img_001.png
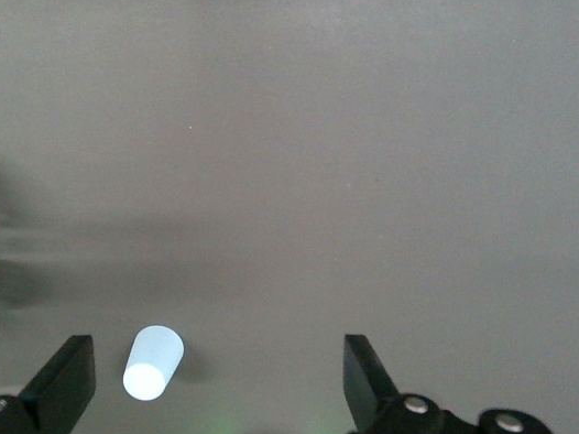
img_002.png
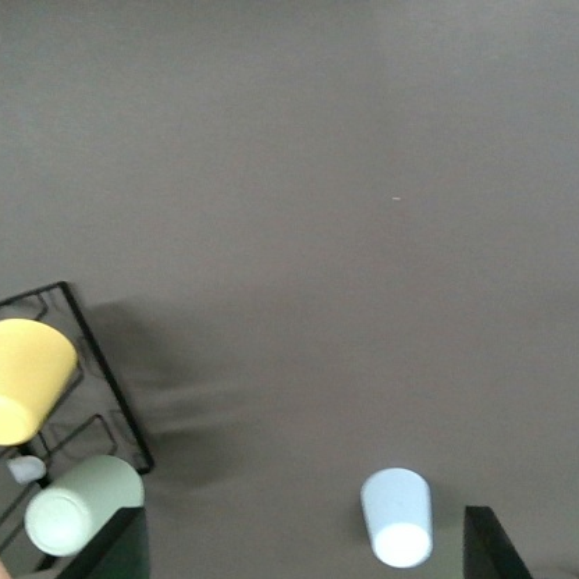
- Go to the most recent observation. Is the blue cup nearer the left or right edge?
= right
